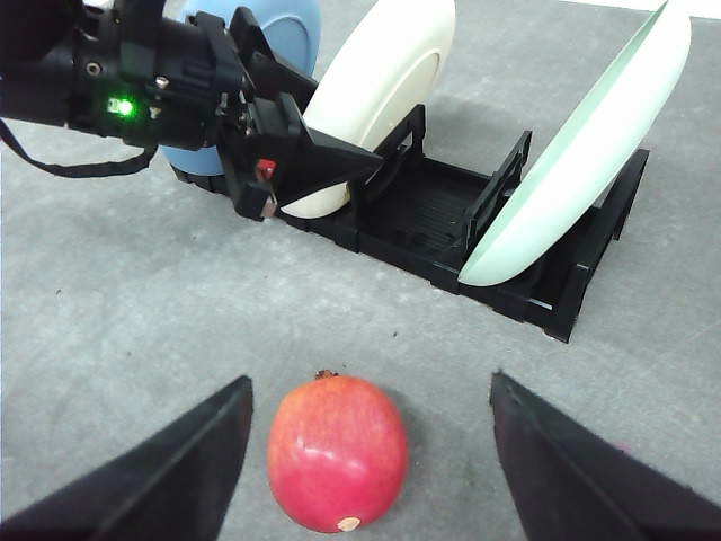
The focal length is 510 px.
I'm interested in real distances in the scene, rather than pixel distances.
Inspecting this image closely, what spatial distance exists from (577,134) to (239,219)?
0.318 metres

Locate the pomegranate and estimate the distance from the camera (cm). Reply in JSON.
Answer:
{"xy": [339, 452], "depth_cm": 25.1}

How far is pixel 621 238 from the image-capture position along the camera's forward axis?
39.8 cm

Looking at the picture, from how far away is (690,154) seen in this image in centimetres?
44.7

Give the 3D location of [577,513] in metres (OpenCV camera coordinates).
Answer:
(0.033, 0.039, 0.083)

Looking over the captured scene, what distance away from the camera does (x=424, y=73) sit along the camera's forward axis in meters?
0.365

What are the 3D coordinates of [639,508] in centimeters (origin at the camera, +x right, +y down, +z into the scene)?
(3.7, 3.3, 7.1)

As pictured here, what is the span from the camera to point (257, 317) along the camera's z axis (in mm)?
394

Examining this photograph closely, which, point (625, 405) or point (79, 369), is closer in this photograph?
point (625, 405)

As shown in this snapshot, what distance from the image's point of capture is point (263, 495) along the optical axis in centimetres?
31.0

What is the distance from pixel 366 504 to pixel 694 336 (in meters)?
0.243

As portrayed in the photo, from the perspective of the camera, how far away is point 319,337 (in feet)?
1.232

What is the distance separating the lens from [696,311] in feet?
1.148

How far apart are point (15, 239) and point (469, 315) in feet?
1.428

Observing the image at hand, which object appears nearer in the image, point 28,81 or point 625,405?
point 28,81

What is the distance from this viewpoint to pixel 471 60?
1.929 ft

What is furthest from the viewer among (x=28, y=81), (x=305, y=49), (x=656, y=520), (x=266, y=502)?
(x=305, y=49)

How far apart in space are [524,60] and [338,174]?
1.235 ft
